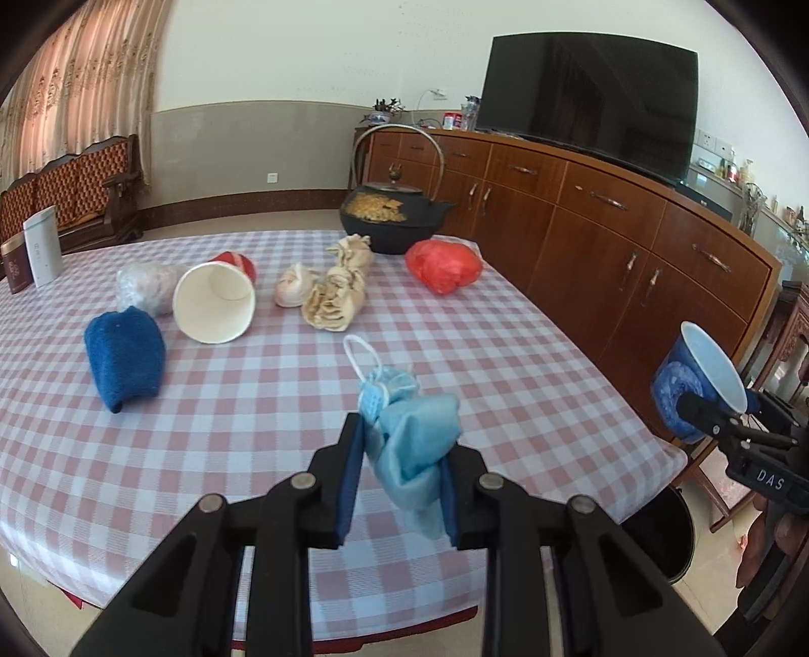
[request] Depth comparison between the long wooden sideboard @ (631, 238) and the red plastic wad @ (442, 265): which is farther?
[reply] the long wooden sideboard
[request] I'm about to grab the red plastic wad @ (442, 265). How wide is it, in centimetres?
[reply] approx. 7.1cm
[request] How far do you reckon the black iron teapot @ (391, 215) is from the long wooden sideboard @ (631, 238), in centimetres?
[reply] approx. 78.4cm
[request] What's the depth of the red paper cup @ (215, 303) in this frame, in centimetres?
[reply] approx. 21.5cm
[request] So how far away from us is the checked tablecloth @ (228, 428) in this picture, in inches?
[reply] approx. 6.4in
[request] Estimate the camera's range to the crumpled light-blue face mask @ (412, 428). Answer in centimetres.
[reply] approx. 8.5cm
